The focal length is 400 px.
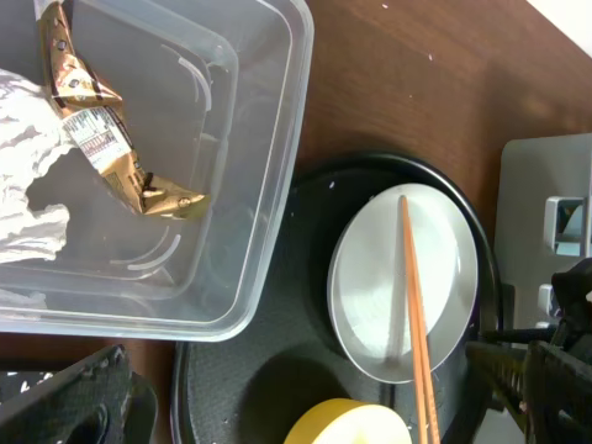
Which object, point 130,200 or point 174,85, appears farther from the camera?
point 174,85

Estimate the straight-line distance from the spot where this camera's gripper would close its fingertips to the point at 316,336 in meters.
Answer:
0.258

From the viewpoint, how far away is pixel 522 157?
0.455 metres

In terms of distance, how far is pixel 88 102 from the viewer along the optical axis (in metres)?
0.227

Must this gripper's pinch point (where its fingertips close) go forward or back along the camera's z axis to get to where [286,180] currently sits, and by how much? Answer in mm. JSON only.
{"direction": "forward", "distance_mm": 119}

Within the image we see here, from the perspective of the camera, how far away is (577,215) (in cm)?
39.8

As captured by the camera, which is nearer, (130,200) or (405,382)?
(130,200)

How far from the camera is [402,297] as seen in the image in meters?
0.387

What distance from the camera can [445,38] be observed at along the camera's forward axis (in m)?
0.423

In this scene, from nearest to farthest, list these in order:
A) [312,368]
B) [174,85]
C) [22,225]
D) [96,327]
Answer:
1. [96,327]
2. [22,225]
3. [174,85]
4. [312,368]

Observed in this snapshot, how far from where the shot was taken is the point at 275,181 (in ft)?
0.702

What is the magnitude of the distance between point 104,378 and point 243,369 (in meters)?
0.239

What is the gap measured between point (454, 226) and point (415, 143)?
0.313ft

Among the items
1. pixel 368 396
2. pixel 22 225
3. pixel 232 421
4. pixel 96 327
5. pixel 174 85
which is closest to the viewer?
pixel 96 327

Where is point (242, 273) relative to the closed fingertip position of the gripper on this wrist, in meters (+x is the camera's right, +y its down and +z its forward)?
(-0.034, -0.008, 0.115)

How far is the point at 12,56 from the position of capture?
24.0cm

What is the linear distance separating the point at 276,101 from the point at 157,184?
3.38 inches

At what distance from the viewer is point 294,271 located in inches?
13.09

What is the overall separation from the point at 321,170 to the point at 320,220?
0.042 meters

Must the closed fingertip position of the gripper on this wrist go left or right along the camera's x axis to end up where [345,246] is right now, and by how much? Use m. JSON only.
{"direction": "right", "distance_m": 0.037}

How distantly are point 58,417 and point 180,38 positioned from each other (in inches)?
10.43

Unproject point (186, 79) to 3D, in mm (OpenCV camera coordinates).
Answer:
(-76, -100, 287)

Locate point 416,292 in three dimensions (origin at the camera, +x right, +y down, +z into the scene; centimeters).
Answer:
(11.6, 6.8, 37.7)

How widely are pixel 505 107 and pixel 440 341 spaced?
0.974 ft

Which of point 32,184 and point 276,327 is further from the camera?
point 276,327

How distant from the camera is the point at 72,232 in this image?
256 mm

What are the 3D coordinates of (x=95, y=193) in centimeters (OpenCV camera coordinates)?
(-12.5, -1.8, 26.1)
